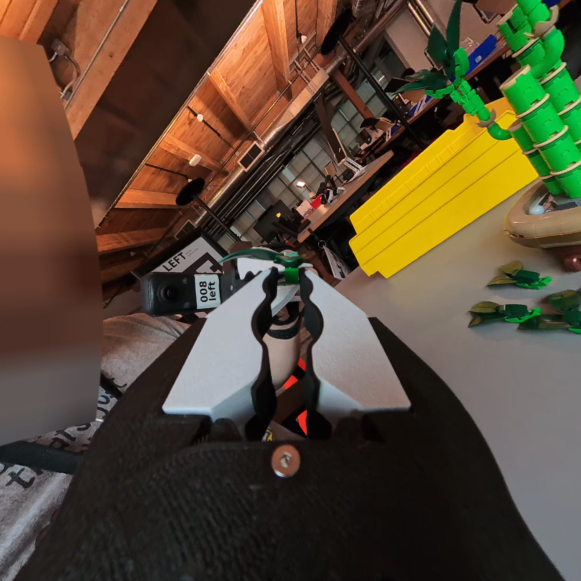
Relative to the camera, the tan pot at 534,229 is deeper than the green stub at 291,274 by 6cm.
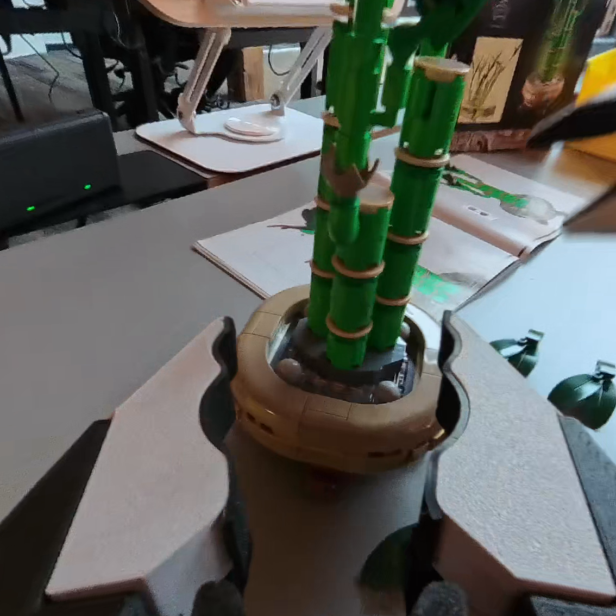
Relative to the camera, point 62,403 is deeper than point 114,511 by 15cm.
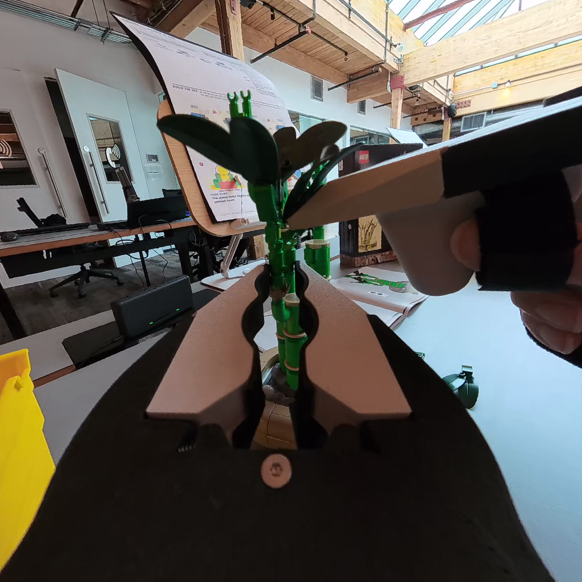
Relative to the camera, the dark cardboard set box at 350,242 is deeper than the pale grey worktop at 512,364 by 34cm.
